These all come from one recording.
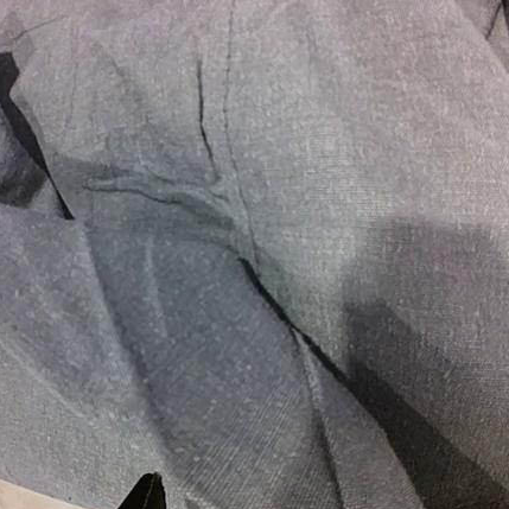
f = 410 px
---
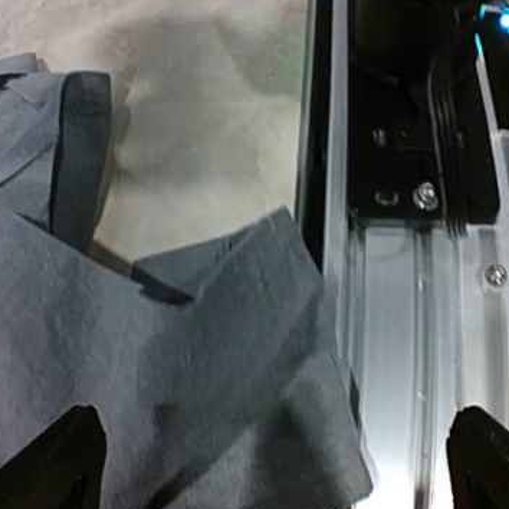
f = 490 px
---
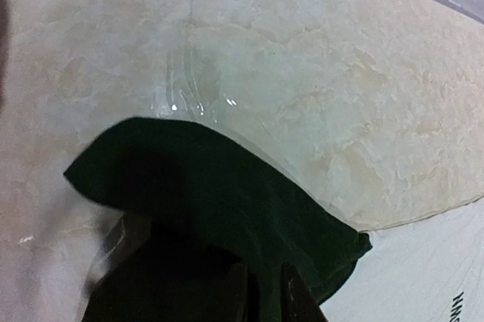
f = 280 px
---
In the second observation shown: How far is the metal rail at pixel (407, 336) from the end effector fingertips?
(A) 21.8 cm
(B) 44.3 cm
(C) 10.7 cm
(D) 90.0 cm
(C)
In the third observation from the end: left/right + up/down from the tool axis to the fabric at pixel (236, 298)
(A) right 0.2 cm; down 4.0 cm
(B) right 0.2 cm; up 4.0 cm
(B)
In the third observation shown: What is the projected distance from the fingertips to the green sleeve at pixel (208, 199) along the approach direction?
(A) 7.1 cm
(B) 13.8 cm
(A)
